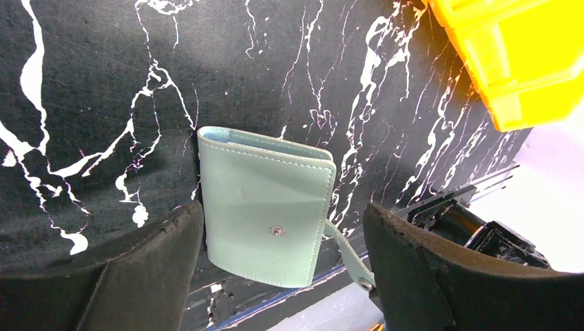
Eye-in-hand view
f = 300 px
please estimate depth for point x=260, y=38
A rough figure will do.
about 16 centimeters
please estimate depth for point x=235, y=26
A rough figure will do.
about 15 centimeters
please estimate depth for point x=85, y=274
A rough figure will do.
about 6 centimeters
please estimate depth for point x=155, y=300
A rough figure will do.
about 9 centimeters
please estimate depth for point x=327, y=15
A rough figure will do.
about 18 centimeters
